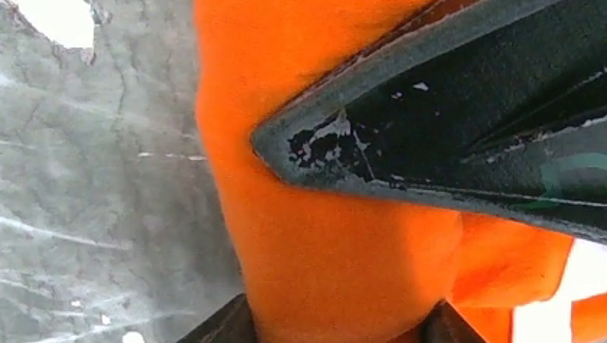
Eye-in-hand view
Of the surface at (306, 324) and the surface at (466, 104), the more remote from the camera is the surface at (306, 324).
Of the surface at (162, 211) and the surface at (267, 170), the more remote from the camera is the surface at (162, 211).
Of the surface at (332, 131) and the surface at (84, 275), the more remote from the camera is the surface at (84, 275).
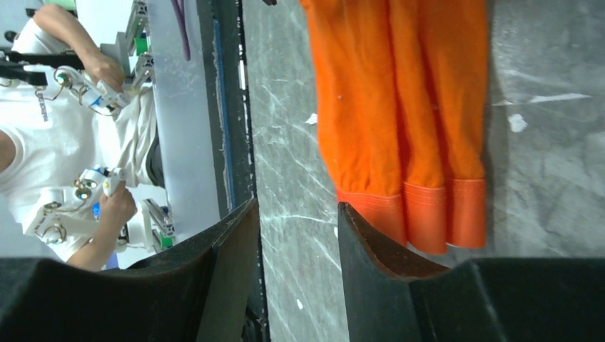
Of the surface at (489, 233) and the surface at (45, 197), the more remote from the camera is the surface at (45, 197).
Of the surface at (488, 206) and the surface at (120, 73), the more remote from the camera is the surface at (120, 73).
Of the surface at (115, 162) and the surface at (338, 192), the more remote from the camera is the surface at (115, 162).
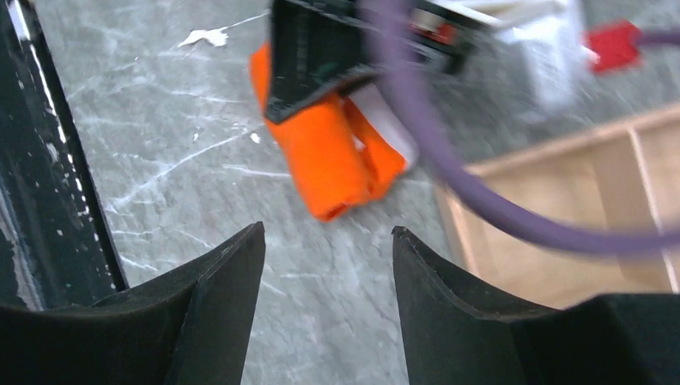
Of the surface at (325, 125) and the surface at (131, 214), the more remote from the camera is the surface at (131, 214).
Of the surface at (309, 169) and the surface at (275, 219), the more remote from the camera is the surface at (275, 219).
